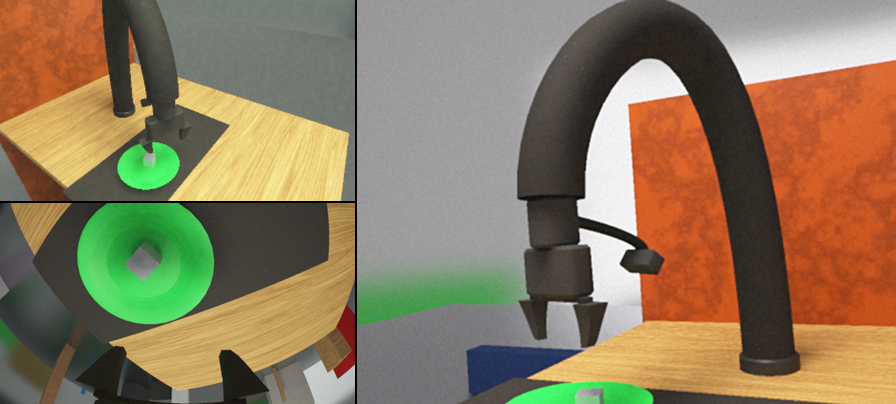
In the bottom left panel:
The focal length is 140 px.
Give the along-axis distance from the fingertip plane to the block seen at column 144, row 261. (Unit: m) 0.072 m
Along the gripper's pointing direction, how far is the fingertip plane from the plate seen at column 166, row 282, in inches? 4.0 in
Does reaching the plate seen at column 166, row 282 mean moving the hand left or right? Left
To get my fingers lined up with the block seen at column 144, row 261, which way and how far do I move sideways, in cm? Left 3.3 cm
